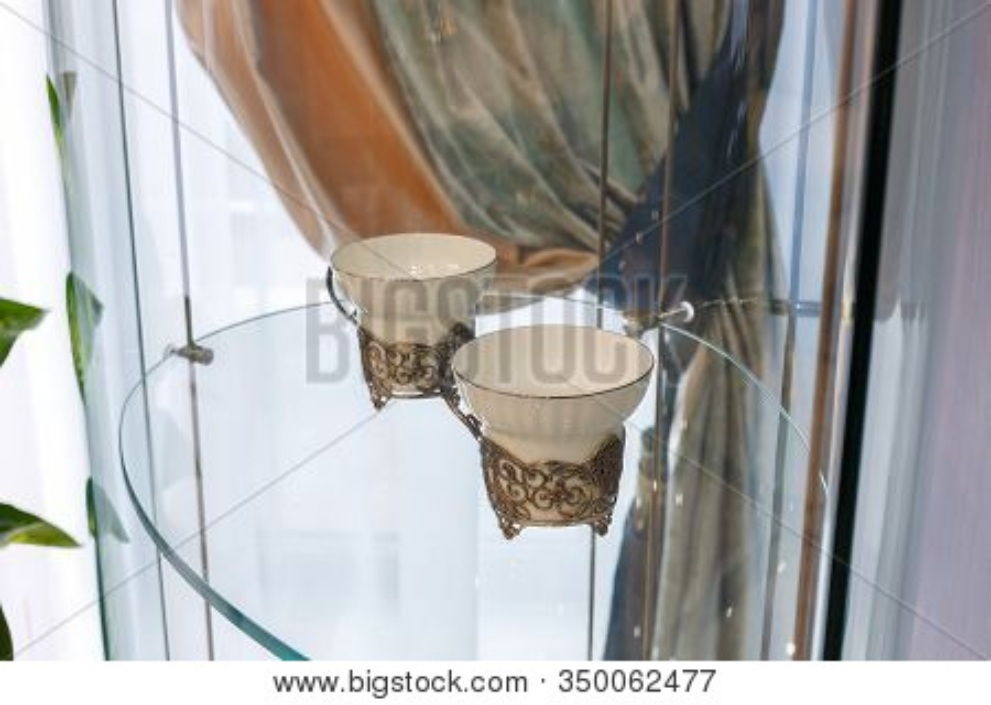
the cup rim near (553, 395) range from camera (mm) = 967
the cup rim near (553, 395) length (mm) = 93
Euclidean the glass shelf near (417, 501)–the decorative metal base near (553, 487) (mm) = 85
